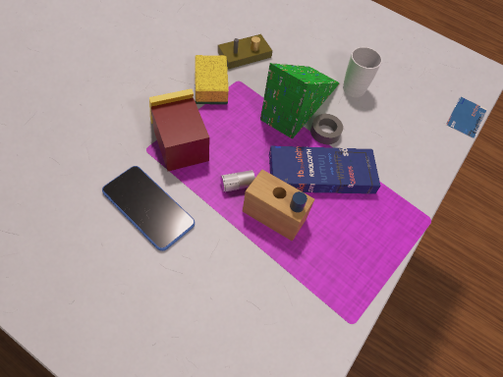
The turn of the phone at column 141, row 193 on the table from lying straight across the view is 44°.
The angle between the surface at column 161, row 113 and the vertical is 90°.
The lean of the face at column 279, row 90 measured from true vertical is 0°.
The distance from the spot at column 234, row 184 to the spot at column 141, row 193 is 13.9 centimeters.
